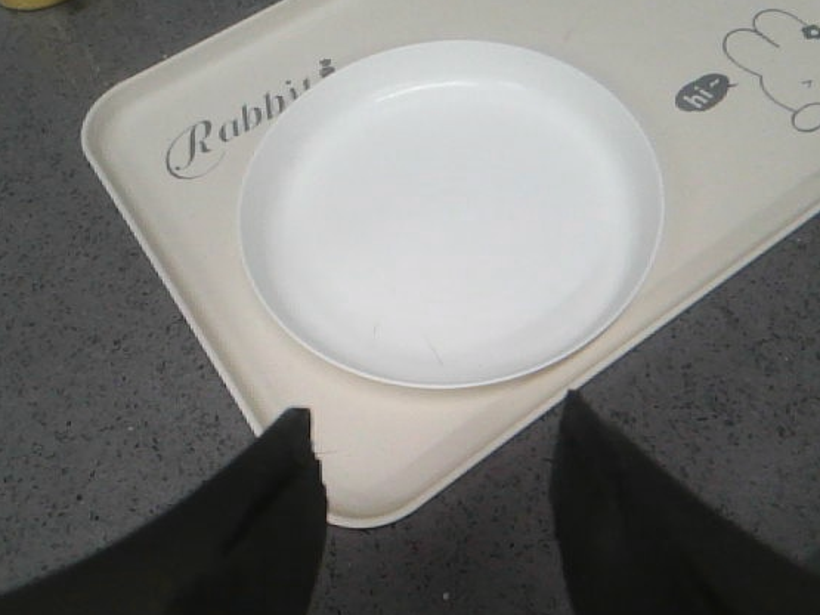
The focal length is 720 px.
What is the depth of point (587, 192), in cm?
33.1
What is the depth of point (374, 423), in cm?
28.5
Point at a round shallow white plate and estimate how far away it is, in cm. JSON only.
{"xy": [451, 207], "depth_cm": 33.2}
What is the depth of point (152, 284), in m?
0.33
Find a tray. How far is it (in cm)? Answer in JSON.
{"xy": [706, 53], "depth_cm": 36.6}
